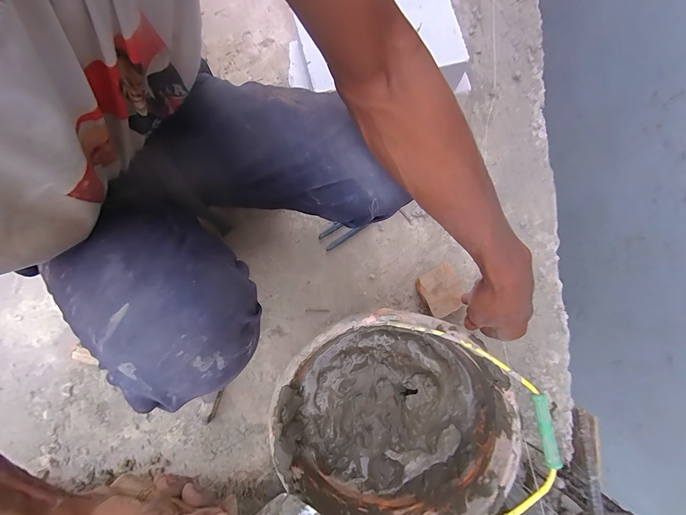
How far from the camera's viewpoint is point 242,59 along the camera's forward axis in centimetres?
72.0

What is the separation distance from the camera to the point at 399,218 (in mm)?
646

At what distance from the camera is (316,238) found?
64.1 centimetres

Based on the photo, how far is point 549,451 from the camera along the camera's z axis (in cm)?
33.8

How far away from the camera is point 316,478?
41.2cm

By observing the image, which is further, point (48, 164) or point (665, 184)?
point (665, 184)

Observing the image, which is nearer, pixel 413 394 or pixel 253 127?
pixel 253 127

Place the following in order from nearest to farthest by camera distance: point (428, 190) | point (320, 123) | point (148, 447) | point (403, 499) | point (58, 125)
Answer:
1. point (58, 125)
2. point (428, 190)
3. point (320, 123)
4. point (403, 499)
5. point (148, 447)

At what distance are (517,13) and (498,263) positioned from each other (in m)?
0.785

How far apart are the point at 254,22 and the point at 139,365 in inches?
33.05

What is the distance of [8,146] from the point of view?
0.583 feet

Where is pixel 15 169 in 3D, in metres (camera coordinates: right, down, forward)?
(-0.201, -0.054, 0.189)

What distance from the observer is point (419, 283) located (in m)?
0.590

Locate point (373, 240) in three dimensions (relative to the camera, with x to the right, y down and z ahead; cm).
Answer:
(6.4, -3.6, 64.2)

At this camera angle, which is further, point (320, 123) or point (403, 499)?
point (403, 499)

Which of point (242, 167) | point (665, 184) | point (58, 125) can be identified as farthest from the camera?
point (665, 184)

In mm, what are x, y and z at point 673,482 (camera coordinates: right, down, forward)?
(984, 668, 918)

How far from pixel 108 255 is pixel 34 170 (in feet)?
0.239

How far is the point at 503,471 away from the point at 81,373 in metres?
0.735

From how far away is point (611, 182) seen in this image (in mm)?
1222

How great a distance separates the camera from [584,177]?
135.2 centimetres

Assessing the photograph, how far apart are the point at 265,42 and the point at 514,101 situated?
592 millimetres

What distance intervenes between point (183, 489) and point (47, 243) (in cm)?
25.7
